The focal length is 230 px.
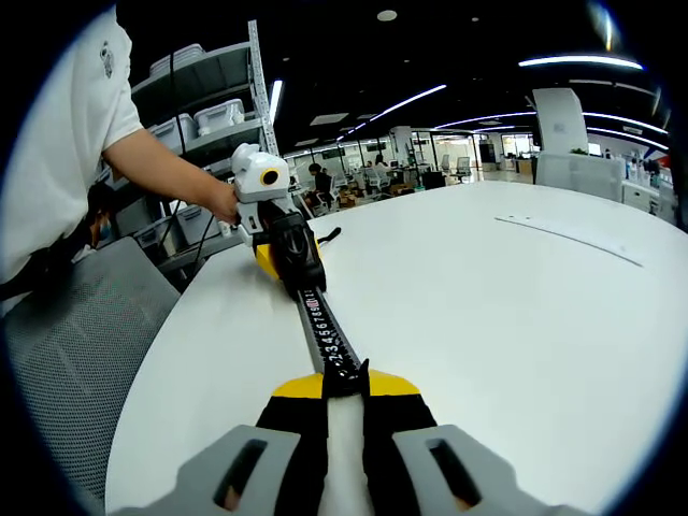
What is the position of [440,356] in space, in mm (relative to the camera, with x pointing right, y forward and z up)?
(58, 127, -57)

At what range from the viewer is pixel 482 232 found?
296 mm

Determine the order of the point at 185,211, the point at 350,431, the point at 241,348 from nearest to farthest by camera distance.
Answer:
the point at 350,431, the point at 241,348, the point at 185,211

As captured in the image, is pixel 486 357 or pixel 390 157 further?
pixel 390 157

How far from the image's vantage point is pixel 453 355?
4.88 inches

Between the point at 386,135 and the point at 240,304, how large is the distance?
20.207 ft

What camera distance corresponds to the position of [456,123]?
15.495 ft

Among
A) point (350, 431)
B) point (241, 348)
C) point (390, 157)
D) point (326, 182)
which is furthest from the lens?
point (390, 157)

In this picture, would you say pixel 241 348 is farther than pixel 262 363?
Yes

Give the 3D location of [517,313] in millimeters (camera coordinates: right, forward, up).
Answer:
(130, 136, -37)

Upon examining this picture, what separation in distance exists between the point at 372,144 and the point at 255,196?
5929mm

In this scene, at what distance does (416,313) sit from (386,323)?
25mm

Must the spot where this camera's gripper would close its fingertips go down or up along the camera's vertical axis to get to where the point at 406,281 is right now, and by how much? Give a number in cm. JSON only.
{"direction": "up", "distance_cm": 4.6}

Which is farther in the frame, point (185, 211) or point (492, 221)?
point (185, 211)

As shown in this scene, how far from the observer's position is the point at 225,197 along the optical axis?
0.298m

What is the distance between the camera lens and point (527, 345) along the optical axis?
107 mm

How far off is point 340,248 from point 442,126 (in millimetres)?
6353

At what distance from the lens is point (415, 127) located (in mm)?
4936

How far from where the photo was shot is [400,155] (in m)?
5.108

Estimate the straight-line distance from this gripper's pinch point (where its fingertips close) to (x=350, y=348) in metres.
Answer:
0.013

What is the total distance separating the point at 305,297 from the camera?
209 mm

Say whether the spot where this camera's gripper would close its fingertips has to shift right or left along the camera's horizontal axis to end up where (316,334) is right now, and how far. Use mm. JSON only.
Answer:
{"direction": "left", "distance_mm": 26}

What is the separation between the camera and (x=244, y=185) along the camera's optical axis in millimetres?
258

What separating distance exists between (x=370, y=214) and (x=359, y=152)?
18.077 feet

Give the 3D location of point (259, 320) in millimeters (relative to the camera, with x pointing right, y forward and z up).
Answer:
(-89, 212, -56)

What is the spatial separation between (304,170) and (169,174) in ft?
18.329

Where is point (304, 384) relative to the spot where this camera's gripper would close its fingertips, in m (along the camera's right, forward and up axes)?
(-0.024, -0.033, 0.008)
